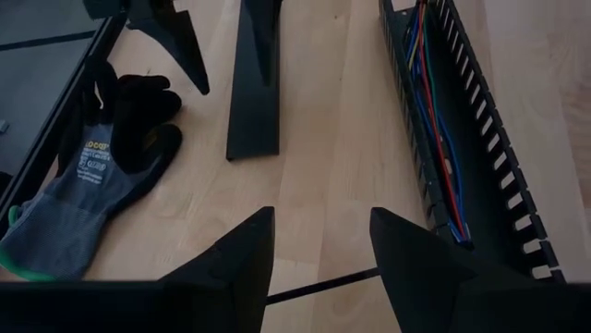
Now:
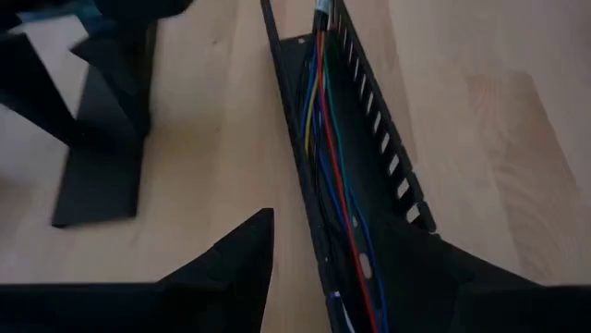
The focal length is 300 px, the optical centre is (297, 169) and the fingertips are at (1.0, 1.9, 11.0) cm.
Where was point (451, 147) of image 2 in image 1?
[526, 89]
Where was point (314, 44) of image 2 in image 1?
[416, 13]
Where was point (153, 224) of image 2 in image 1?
[293, 160]
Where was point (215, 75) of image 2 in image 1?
[336, 43]
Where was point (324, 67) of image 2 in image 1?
[423, 30]
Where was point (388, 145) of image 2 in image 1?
[477, 94]
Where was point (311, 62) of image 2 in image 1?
[413, 28]
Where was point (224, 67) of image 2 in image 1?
[343, 36]
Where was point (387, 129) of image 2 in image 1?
[478, 81]
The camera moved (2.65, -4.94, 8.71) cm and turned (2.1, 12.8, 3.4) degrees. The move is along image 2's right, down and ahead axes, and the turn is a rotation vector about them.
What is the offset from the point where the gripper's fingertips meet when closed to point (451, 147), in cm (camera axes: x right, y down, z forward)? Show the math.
Same point in image 1: (526, 89)
Lens distortion: small
With the camera's turn undone = (526, 89) rotated by (-2.1, -12.8, -3.4) degrees = (429, 100)
Shift in y = 100 - 147 = -47 px
Pixels from centre = 100 - 169 = -69 px
Depth = (focal length * move down - pixels from centre * move ahead) / shift = (300 * (-4.94) - (-69) * 8.71) / (-47) = (-1482 - (-600.99)) / (-47) = -881.01 / (-47) = 18.7 cm
Right of the camera = (x - centre x) * depth / focal length = (451 - 297) * 18.7 / 300 = 9.6 cm
Down from the camera = (y - centre y) * depth / focal length = (147 - 169) * 18.7 / 300 = -1.4 cm
Offset = (right, down, depth) - fingertips = (9.6, -1.4, 18.7) - (1.0, 1.9, 11.0) = (8.6, -3.3, 7.7) cm
Between the fingers? no
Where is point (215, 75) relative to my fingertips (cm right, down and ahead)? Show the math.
Same point in image 1: (336, 43)
Lens distortion: small
With the camera's turn undone = (336, 43) rotated by (-2.1, -12.8, -3.4) degrees = (262, 56)
Shift in x = 262 - 215 = 47 px
Pixels from centre = 262 - 297 = -35 px
Depth = (focal length * move right - pixels from centre * move ahead) / shift = (300 * 2.65 - (-35) * 8.71) / 47 = (795 - (-304.85)) / 47 = 1099.85 / 47 = 23.4 cm
Right of the camera = (x - centre x) * depth / focal length = (215 - 297) * 23.4 / 300 = -6.4 cm
Down from the camera = (y - centre y) * depth / focal length = (75 - 169) * 23.4 / 300 = -7.3 cm
Offset = (right, down, depth) - fingertips = (-6.4, -7.3, 23.4) - (1.0, 1.9, 11.0) = (-7.4, -9.2, 12.4) cm
Between the fingers? no
